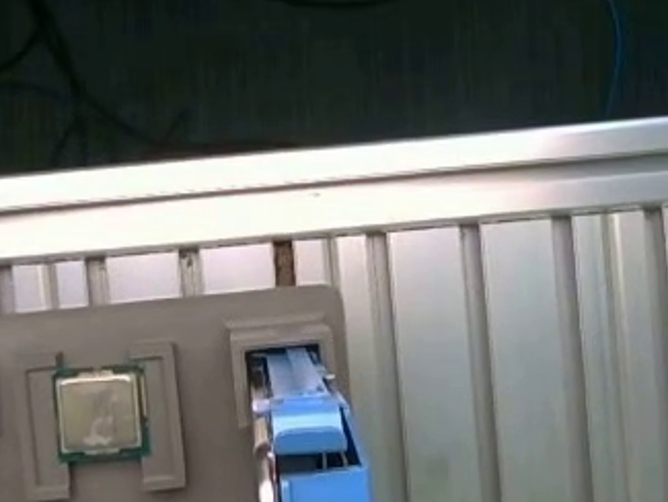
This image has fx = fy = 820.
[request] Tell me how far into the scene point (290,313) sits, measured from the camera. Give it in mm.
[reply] 337 millimeters
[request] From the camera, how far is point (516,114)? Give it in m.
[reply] 1.179 meters
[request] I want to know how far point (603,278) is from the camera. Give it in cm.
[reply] 35.9 centimeters
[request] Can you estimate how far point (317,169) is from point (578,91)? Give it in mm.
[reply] 936 millimeters
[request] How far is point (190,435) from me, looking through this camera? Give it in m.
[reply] 0.332 meters
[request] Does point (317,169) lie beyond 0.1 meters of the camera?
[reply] yes
